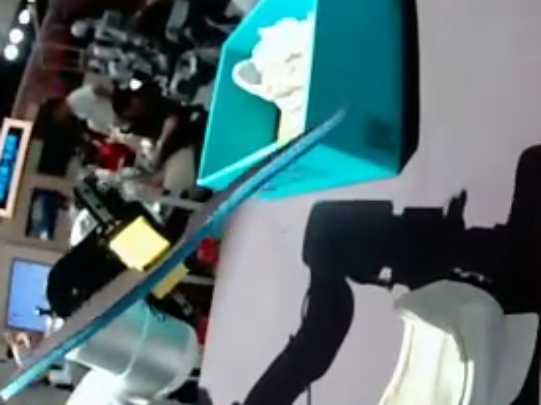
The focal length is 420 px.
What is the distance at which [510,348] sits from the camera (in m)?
0.270

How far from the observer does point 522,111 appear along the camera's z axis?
33.7 centimetres

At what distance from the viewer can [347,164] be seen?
481 millimetres

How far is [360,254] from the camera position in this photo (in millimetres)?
517

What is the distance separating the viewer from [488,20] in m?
0.384

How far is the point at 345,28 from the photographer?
0.467 meters

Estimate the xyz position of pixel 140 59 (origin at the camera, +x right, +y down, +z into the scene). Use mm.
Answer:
(-1467, -1721, 4521)

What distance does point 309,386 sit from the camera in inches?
21.33

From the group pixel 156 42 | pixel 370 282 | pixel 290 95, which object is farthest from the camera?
pixel 156 42

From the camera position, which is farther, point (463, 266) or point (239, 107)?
point (239, 107)

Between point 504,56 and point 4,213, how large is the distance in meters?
7.017

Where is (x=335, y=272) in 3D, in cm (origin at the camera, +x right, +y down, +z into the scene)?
(9.0, 9.4, 55.8)

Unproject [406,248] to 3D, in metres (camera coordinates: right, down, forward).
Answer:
(0.153, 0.048, 0.447)

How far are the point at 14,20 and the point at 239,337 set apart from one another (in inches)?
262.19

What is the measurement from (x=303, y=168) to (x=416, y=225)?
164 mm

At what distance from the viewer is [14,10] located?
5172mm

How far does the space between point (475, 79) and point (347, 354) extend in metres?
0.361

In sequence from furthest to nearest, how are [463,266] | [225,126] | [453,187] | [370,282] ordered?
[225,126] > [370,282] > [453,187] > [463,266]

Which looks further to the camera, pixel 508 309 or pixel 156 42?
pixel 156 42

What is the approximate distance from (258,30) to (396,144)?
0.371m

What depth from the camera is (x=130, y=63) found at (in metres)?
4.601

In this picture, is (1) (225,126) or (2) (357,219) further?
(1) (225,126)

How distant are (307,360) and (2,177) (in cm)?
676.9
